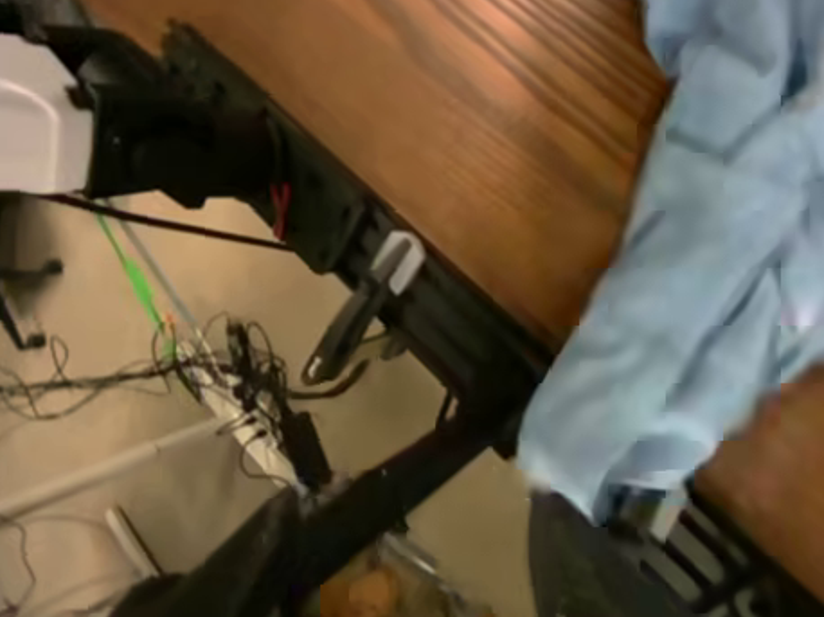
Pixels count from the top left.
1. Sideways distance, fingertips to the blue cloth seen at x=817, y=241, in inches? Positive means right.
7.1
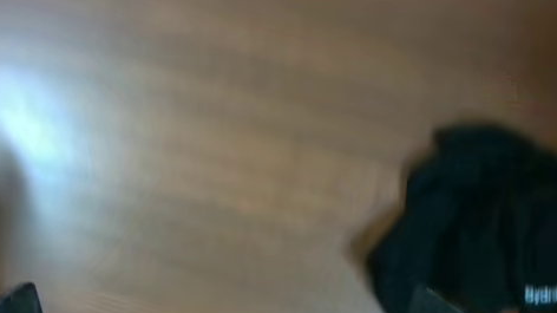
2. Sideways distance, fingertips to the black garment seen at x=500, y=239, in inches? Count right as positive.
10.8
